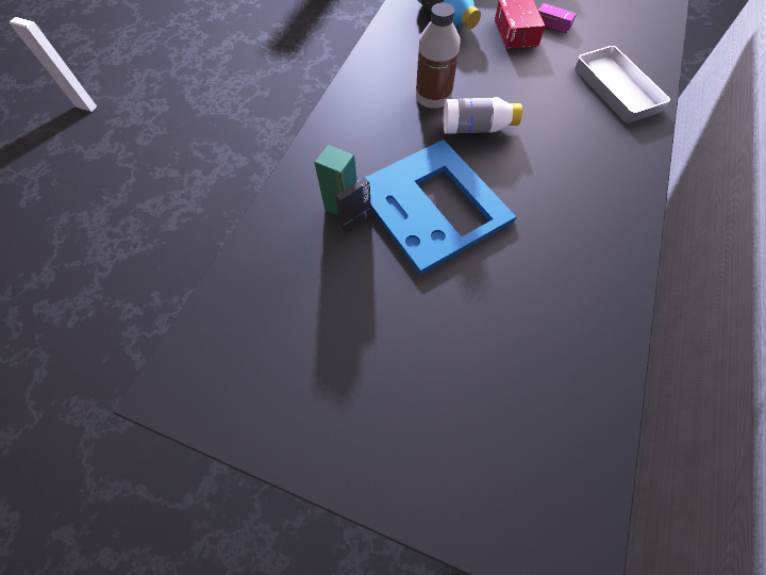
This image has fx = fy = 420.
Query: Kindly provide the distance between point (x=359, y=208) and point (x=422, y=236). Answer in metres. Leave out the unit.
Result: 0.088
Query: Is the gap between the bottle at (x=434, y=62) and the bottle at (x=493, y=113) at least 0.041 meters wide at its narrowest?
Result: no
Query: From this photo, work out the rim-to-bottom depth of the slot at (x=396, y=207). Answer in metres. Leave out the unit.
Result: 0.005
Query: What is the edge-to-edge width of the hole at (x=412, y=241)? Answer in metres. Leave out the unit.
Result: 0.019
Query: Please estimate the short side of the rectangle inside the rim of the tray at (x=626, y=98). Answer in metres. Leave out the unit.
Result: 0.067
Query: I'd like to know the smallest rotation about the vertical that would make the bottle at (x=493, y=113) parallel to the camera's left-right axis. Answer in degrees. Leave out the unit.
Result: 2
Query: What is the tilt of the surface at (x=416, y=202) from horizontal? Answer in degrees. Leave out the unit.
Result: 0
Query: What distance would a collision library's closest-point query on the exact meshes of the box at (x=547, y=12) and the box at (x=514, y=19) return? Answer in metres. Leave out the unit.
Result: 0.010
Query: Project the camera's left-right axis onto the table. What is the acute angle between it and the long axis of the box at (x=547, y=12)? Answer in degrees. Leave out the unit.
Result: 31
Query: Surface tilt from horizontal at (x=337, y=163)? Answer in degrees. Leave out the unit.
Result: 1
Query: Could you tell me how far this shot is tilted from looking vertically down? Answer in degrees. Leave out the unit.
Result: 27
